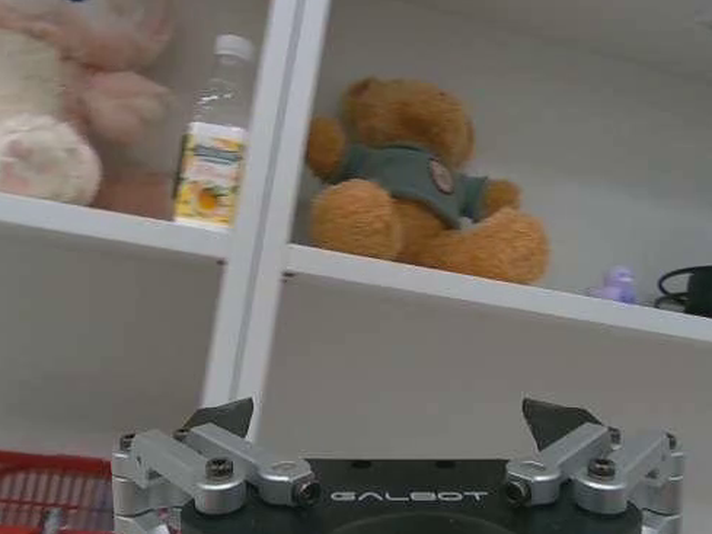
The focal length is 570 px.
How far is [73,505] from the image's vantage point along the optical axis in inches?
22.07

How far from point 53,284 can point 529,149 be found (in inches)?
21.43

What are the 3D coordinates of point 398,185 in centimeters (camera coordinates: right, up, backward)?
(3.8, 7.2, -51.1)

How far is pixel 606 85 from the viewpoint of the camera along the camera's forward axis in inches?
27.25

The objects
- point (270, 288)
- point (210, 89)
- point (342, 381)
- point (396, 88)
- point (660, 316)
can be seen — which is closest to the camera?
point (270, 288)

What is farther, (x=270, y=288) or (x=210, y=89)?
(x=210, y=89)

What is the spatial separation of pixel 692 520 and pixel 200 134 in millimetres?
713

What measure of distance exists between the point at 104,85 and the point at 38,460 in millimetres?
368

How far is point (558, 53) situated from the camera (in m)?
0.68

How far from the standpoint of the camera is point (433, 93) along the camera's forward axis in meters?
0.54

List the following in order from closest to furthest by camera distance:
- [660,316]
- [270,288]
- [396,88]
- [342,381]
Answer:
[270,288] < [660,316] < [396,88] < [342,381]

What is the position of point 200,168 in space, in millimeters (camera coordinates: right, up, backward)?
(-112, 71, -413)

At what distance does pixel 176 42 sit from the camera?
614mm

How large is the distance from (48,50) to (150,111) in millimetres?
98

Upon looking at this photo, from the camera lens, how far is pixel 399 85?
1.853ft

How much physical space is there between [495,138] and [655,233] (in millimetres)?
234

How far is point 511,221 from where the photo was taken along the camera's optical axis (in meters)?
0.46

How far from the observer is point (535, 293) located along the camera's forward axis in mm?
414

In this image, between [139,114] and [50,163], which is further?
[139,114]

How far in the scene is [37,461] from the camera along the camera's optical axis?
0.56m

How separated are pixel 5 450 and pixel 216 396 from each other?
32.4 cm

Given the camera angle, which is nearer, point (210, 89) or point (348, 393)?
point (210, 89)

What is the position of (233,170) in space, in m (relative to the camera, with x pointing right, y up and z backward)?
(-0.088, 0.069, -0.414)
